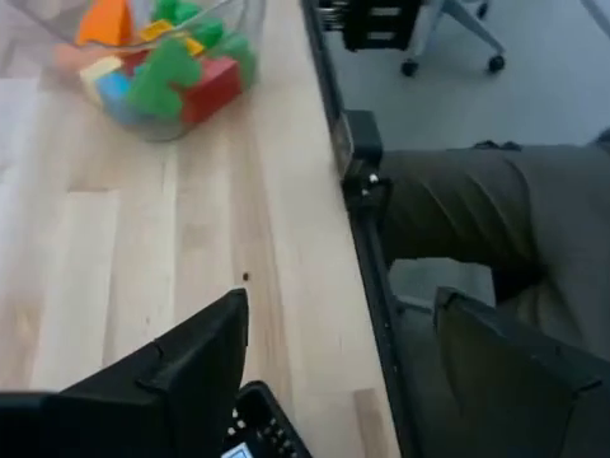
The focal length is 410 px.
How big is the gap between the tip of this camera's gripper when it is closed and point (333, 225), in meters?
0.240

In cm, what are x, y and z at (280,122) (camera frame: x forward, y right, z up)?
(40.3, -2.4, 10.4)

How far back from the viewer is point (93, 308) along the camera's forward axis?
0.962 feet

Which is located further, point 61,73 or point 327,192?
point 61,73

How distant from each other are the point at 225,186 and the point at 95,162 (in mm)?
115

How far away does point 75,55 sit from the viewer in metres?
0.425

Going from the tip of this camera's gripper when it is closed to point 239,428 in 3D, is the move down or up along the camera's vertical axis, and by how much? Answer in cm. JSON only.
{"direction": "down", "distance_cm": 9.0}

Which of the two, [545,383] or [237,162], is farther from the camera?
[237,162]

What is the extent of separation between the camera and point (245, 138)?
1.278 feet

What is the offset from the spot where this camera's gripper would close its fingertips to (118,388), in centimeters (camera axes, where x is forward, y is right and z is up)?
(-5.1, -3.7, -0.3)

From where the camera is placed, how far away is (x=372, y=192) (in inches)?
13.29

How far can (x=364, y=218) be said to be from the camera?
0.348 m

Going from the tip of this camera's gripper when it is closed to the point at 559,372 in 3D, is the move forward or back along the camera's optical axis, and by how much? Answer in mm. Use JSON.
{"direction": "back", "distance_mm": 46}

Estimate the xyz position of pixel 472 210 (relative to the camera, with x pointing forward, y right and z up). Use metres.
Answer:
(0.575, 0.234, 0.026)

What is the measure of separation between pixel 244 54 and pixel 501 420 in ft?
1.288

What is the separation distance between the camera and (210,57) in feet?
1.241

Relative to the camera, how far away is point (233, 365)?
0.090 m

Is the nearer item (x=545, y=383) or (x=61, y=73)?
(x=545, y=383)

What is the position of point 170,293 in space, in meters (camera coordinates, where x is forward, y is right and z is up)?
(0.305, -0.099, -0.048)

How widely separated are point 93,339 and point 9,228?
11.9 centimetres

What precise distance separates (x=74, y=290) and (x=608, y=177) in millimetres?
672

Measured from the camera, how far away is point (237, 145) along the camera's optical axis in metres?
0.384

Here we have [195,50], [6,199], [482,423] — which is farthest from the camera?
[195,50]

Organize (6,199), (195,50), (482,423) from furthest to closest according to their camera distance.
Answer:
(195,50) → (6,199) → (482,423)

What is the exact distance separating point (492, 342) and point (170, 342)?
0.060 metres

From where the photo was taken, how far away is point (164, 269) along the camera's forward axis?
0.314 metres

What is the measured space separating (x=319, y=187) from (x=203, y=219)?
10.4 centimetres
